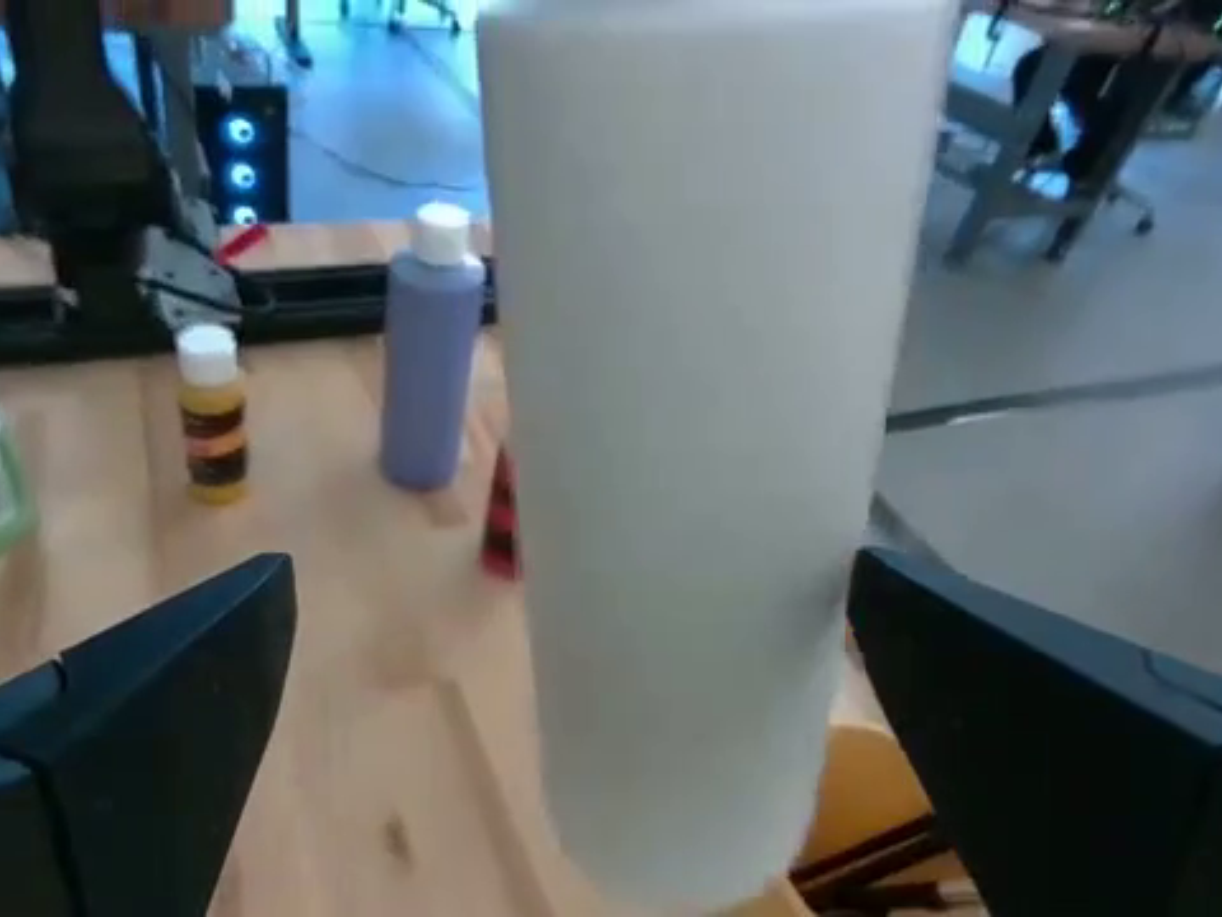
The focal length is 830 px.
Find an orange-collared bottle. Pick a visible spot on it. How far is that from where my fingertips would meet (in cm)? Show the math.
Where the fingertips would meet: at (595, 592), depth: about 10.9 cm
Orange-collared bottle: at (210, 373), depth: about 41.1 cm
Forward = object depth - fingertip depth = 41.1 - 10.9 = 30.2 cm
Right of the fingertips: about -16.2 cm
Down from the fingertips: about -5.7 cm
Total distance = sqrt(forward^2 + right^2 + down^2) = sqrt(30.2^2 + (-16.2)^2 + (-5.7)^2) = 34.7 cm
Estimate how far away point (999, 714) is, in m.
0.080
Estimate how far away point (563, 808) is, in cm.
13.3
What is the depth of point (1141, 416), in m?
2.379
